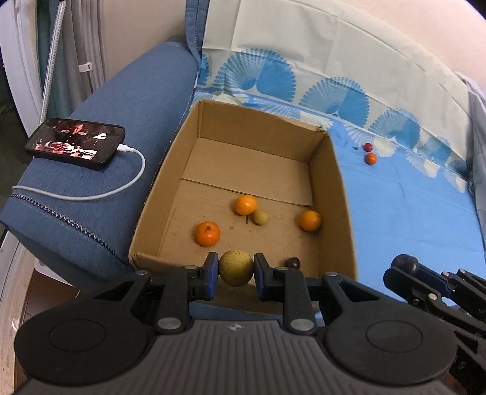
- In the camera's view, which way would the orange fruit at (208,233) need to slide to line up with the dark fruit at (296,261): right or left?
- right
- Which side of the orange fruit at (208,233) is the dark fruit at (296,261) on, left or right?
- right
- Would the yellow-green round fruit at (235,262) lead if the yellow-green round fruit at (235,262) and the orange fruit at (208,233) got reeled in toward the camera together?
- yes
